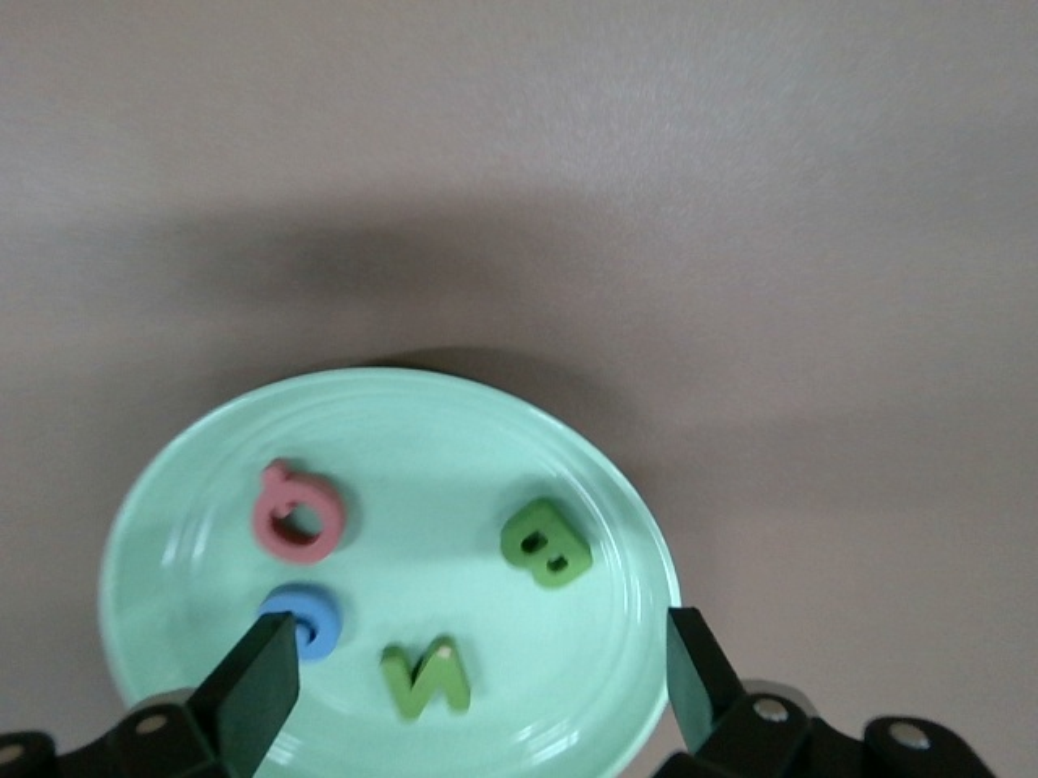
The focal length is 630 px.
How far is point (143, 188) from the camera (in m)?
0.198
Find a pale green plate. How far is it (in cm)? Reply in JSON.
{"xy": [386, 559], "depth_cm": 23.3}
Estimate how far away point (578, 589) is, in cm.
23.6
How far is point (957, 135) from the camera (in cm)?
19.1
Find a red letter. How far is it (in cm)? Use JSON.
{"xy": [297, 511], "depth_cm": 22.5}
